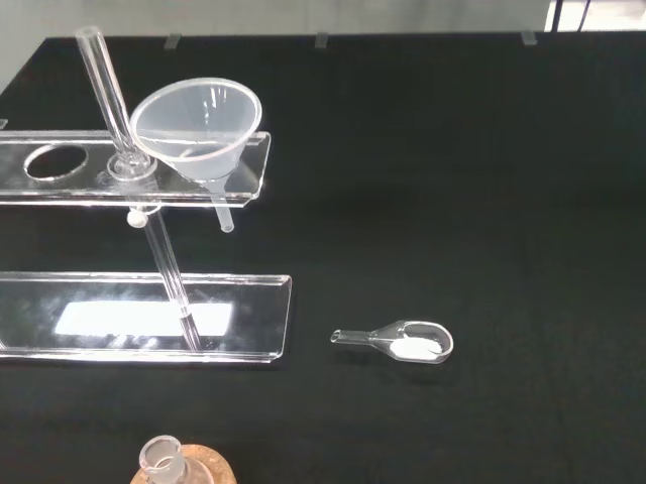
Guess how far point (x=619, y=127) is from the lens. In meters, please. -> The camera is 0.767 m from point (x=619, y=127).
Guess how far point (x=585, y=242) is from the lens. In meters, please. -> The camera is 0.632 m from point (x=585, y=242).
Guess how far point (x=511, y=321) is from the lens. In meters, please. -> The camera is 0.567 m from point (x=511, y=321).
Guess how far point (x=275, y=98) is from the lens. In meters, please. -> The camera is 0.850 m from point (x=275, y=98).
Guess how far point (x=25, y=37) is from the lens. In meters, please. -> The camera is 1.028 m from point (x=25, y=37).
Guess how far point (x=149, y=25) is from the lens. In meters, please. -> The camera is 1.020 m from point (x=149, y=25).
